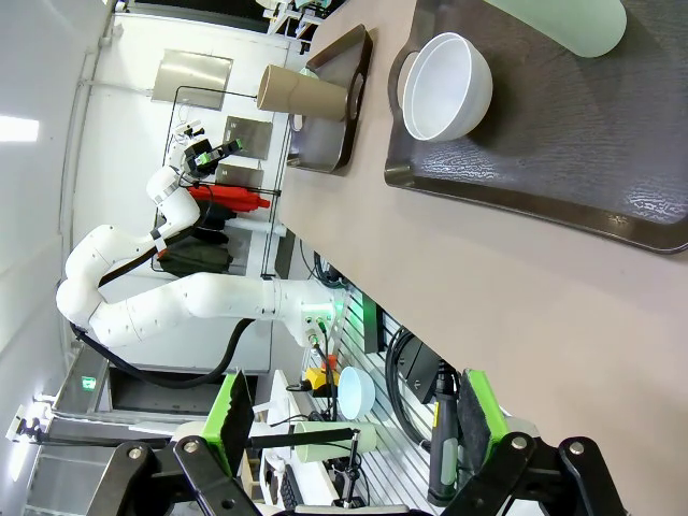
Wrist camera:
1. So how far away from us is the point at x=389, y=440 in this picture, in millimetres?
Approximately 720mm.
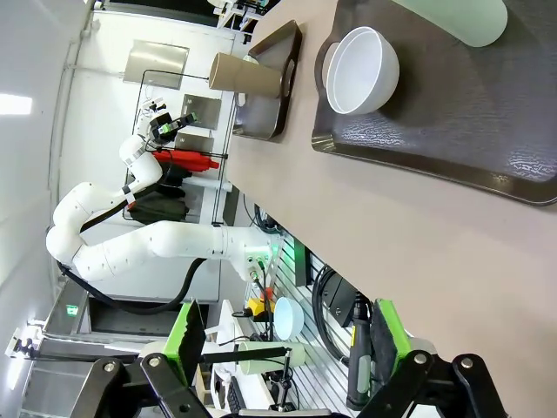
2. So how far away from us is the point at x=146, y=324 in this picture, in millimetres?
Approximately 4494mm.
